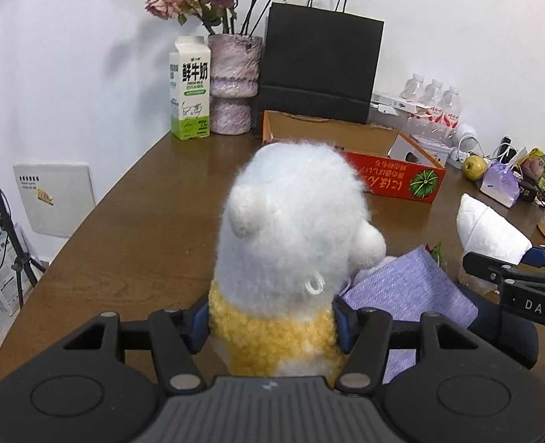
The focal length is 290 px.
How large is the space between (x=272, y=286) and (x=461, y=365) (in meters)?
0.06

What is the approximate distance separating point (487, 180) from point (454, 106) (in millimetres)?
246

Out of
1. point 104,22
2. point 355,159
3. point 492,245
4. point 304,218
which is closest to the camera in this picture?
point 304,218

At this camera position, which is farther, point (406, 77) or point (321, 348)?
point (406, 77)

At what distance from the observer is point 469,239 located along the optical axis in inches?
8.00

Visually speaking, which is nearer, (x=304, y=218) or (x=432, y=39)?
(x=304, y=218)

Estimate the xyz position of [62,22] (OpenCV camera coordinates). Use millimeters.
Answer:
(-638, -611, 547)

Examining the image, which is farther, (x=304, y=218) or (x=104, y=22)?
(x=104, y=22)

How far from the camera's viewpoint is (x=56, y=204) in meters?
0.89

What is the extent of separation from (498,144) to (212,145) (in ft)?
2.99

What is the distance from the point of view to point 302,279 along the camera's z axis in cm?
9.3

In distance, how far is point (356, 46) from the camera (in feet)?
1.75

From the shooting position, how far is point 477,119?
703 mm

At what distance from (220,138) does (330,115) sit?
0.26 meters

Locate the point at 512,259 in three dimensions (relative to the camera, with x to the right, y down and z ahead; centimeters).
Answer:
(18.9, 2.9, 16.9)

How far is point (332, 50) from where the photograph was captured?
1.797 ft

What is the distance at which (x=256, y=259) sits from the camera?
9.3cm

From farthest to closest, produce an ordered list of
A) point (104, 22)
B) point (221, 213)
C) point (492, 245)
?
point (104, 22) → point (221, 213) → point (492, 245)

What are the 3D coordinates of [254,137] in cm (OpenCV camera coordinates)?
(-4.2, -19.7, 66.2)

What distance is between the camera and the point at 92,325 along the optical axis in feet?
0.26

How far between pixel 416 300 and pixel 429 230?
0.23 meters

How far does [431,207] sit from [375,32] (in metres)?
0.39

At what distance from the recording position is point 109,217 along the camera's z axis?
0.35 metres
